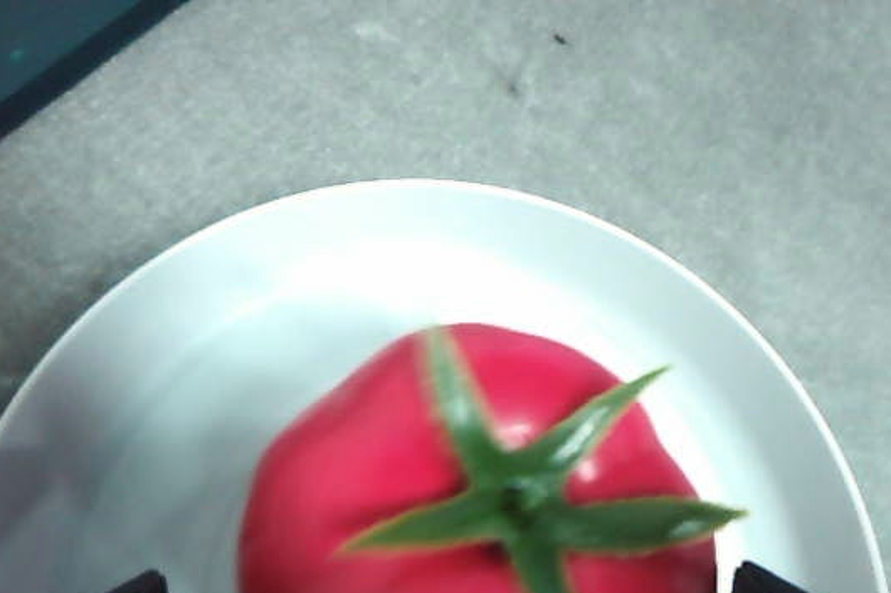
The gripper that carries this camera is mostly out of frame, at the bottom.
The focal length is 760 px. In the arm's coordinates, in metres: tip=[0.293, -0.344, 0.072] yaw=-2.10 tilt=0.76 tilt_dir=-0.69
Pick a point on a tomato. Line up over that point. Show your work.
Tomato: at (476, 573)
Where the gripper would land: (459, 587)
Error right in the picture ≈ -0.002 m
Error up in the picture ≈ -0.002 m
Picture right, in the arm's axes = (cos(yaw), sin(yaw)) = (cos(-2.10), sin(-2.10)) = (-0.505, -0.863)
Picture up, in the arm's axes = (-sin(yaw), cos(yaw)) = (0.863, -0.505)
Move = error right * picture right + error up * picture up = -0.002 * (-0.505, -0.863) + (-0.002) * (0.863, -0.505) = (-0.001, 0.003) m
Goal = tip + move = (0.293, -0.344) + (-0.001, 0.003) = (0.292, -0.341) m
Length of the move = sqrt((-0.001)^2 + 0.003^2) = 0.003 m
Lined up before the move (within 0.02 m)? 0.003 < 0.02, so yes
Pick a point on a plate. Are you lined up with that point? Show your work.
Plate: at (155, 385)
Where the gripper would land: (459, 587)
Error right in the picture ≈ -0.060 m
Error up in the picture ≈ 0.046 m
Picture right, in the arm's axes = (cos(yaw), sin(yaw)) = (cos(-2.10), sin(-2.10)) = (-0.505, -0.863)
Picture up, in the arm's axes = (-sin(yaw), cos(yaw)) = (0.863, -0.505)
Move = error right * picture right + error up * picture up = -0.060 * (-0.505, -0.863) + 0.046 * (0.863, -0.505) = (0.070, 0.029) m
Goal = tip + move = (0.293, -0.344) + (0.070, 0.029) = (0.363, -0.315) m
Length of the move = sqrt(0.070^2 + 0.029^2) = 0.076 m
Lined up (within 0.02 m)? 0.076 >= 0.02, so no
